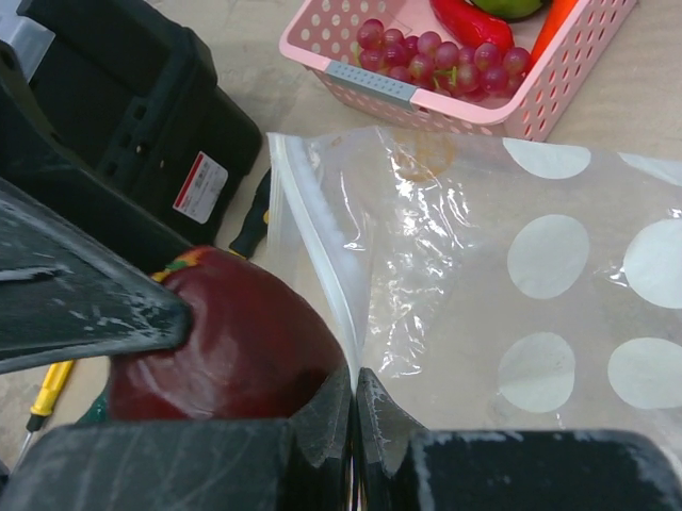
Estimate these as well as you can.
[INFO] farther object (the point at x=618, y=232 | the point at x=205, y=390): the point at x=618, y=232
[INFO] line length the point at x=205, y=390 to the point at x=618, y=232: 251 mm
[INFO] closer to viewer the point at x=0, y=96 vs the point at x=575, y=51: the point at x=0, y=96
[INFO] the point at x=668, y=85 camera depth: 293 mm
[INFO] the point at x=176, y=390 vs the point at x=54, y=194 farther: the point at x=54, y=194
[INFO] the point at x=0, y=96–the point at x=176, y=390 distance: 125 mm
